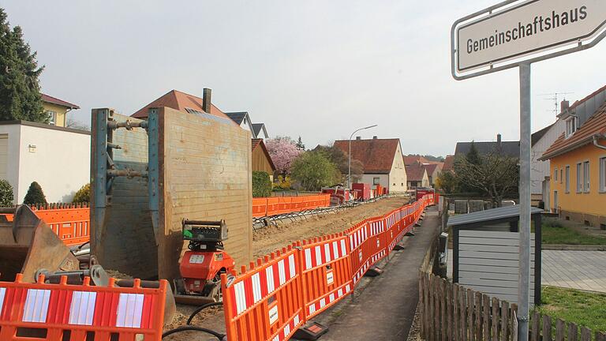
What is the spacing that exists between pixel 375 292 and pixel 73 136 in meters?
22.4

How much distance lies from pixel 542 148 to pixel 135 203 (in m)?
50.1

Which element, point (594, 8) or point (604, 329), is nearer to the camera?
point (594, 8)

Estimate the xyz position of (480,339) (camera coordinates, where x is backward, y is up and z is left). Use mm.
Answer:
(-4934, -1763, -1854)

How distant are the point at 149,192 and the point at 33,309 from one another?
3.77 meters

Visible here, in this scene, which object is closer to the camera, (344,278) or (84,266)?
(84,266)

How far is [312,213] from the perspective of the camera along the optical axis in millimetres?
29422

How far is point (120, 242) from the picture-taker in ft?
27.7

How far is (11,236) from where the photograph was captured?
6141mm

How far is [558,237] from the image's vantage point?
16.8 metres

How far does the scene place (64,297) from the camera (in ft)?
13.3

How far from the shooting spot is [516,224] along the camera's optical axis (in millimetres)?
8125

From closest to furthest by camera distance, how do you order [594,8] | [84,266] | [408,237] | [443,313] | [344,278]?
[594,8], [443,313], [84,266], [344,278], [408,237]

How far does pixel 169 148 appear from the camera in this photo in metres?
7.84

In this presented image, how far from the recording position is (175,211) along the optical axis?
8.01 m

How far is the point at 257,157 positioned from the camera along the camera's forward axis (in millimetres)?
50938

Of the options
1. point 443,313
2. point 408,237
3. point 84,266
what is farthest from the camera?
point 408,237

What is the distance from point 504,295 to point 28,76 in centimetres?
4087

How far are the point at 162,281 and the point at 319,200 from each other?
32.4 m

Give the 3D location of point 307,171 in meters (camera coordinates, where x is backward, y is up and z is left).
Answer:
(-52.00, -0.13, -0.48)

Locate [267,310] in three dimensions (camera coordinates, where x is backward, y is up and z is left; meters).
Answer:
(-5.04, -1.49, 0.37)

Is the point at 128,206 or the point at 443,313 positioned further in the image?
the point at 128,206

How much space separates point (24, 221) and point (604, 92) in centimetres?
2732
